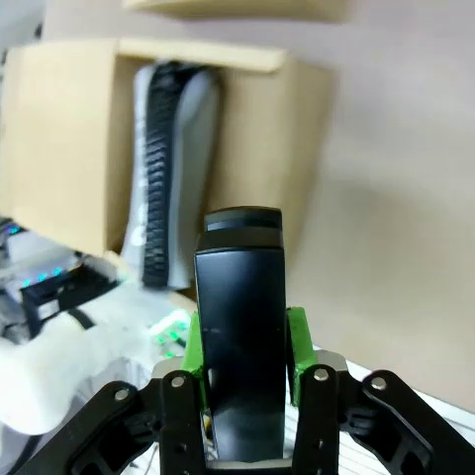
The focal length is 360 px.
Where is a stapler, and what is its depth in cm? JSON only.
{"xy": [239, 328], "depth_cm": 11.2}
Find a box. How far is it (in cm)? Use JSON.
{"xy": [60, 148], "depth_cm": 36.7}
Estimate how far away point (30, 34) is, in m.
2.102
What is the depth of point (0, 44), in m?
2.381
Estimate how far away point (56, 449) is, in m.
0.079
